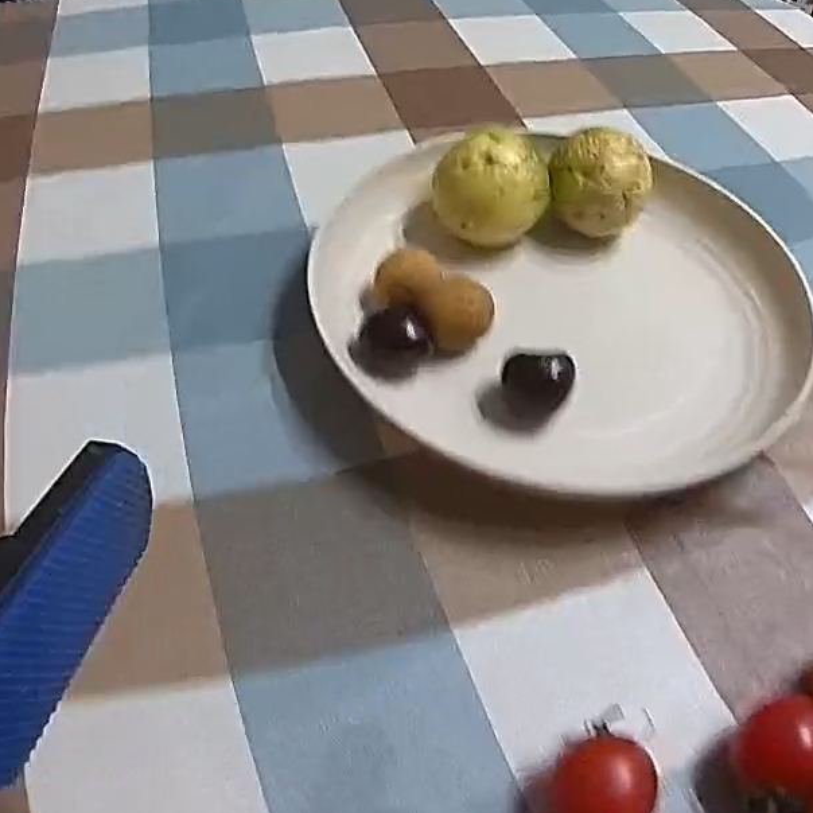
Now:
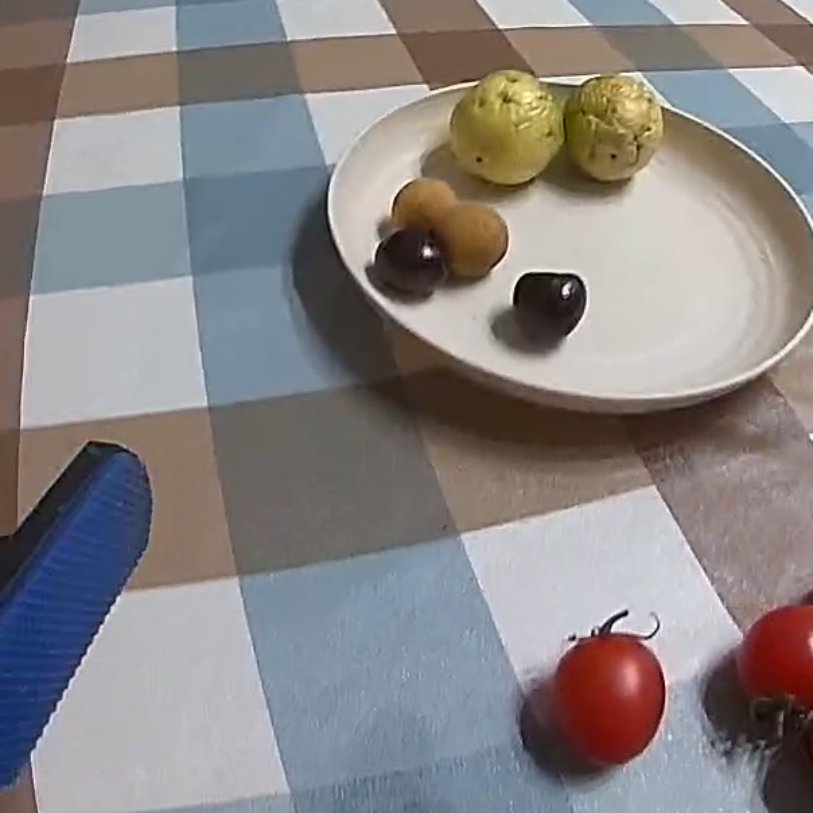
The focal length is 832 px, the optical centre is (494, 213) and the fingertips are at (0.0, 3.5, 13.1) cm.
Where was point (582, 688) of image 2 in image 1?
[576, 784]
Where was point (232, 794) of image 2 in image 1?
out of view
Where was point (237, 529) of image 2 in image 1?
[227, 626]
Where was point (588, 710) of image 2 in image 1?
[583, 804]
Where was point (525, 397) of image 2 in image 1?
[513, 489]
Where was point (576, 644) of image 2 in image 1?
[570, 740]
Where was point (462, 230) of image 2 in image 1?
[446, 305]
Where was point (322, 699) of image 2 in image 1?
[319, 795]
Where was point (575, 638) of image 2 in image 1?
[569, 734]
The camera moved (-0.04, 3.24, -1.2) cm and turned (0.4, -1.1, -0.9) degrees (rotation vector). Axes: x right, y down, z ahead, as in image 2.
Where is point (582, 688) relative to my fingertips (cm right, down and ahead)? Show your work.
In image 1: (576, 784)
Lens distortion: too large to triangulate
Depth ≈ 20.1 cm
Right of the camera ≈ 2.4 cm
Down from the camera ≈ 13.1 cm
From the fingertips = (right, down, depth) - fingertips = (2.4, 13.1, 20.1) - (0.0, 3.5, 13.1) = (2.4, 9.6, 7.0) cm
Between the fingers? no
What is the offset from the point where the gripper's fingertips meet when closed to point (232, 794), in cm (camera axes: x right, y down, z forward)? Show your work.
In image 1: out of view, so can't triangulate
Depth ≈ 18.2 cm
Right of the camera ≈ -7.4 cm
Down from the camera ≈ 16.3 cm
From the fingertips = (right, down, depth) - fingertips = (-7.4, 16.3, 18.2) - (0.0, 3.5, 13.1) = (-7.4, 12.8, 5.1) cm
Between the fingers? no
